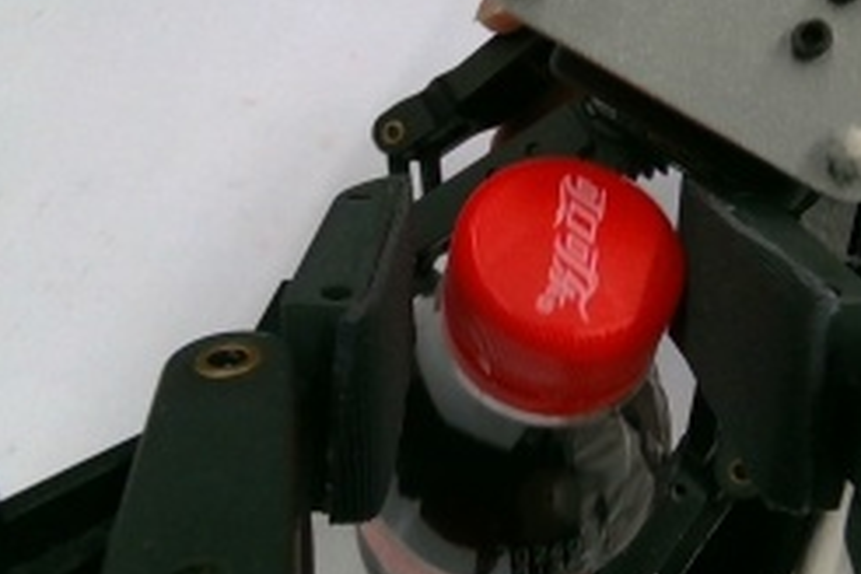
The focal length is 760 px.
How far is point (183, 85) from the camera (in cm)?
35.3
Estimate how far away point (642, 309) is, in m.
0.09
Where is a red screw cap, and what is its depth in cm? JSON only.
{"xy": [558, 281], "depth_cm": 9.2}
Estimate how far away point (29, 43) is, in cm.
35.4
